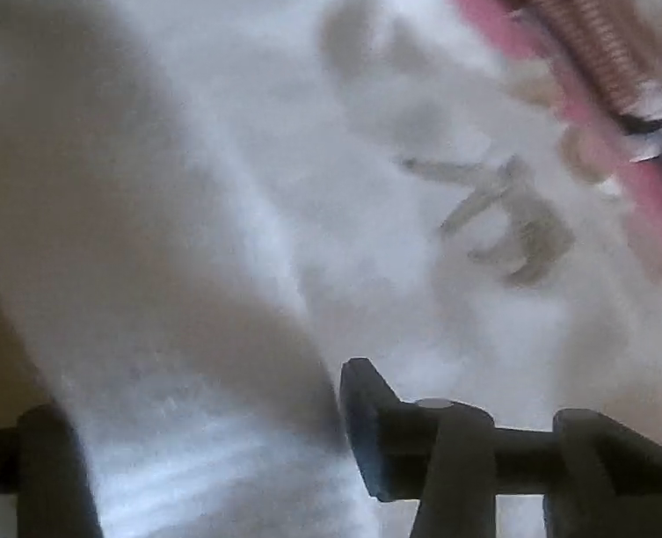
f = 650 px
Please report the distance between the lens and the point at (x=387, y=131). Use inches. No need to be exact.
13 inches

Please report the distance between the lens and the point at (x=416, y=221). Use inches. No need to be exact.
12 inches

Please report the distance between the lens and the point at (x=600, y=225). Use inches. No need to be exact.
18 inches

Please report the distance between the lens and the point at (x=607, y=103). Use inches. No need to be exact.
30 inches

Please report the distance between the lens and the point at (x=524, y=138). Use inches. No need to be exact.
18 inches

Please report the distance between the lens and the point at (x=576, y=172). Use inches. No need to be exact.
19 inches

